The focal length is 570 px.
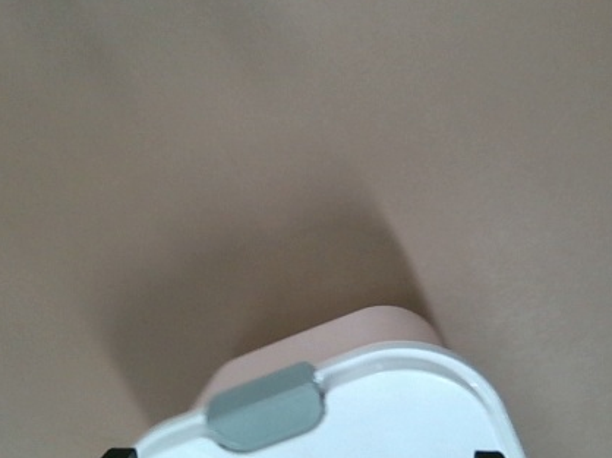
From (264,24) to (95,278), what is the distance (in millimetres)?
236

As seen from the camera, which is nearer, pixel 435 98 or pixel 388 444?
pixel 388 444

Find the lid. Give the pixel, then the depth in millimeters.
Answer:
(366, 452), 304 millimeters

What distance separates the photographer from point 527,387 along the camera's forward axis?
1.490 feet

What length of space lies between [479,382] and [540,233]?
174 millimetres

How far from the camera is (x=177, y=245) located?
451mm

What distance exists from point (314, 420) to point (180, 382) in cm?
21.3

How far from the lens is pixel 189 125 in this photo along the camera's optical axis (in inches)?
16.89

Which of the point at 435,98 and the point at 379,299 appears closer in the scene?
the point at 435,98

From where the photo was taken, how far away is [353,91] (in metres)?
0.41

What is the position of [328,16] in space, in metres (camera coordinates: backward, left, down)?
(-0.404, -0.016, -0.147)

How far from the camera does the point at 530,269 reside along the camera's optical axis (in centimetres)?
43.2

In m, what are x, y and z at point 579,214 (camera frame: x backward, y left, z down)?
(-0.419, -0.207, -0.011)

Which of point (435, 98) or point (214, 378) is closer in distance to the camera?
point (435, 98)

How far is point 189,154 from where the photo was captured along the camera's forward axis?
1.423 ft

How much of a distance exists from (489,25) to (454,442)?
0.28 metres

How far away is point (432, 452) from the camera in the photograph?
0.30 m

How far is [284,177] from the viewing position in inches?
17.00
